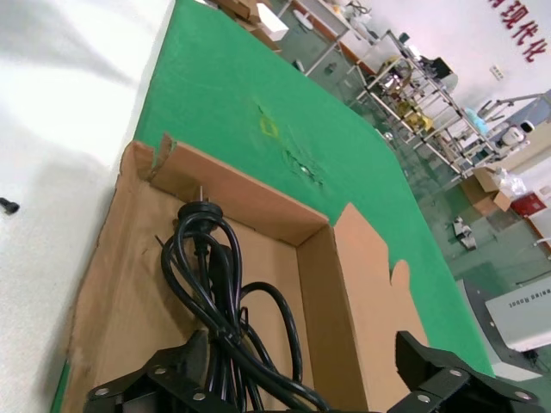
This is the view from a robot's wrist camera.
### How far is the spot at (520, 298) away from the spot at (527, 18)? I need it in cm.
About 462 cm, straight-line.

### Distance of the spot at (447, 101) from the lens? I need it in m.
The depth is 4.45 m.

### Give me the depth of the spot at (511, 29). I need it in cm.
Its depth is about 473 cm.

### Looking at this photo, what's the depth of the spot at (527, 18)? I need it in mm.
Roughly 4641 mm from the viewpoint.

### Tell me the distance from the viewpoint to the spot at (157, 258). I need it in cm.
Approximately 26 cm.

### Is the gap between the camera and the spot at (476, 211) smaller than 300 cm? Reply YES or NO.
NO.

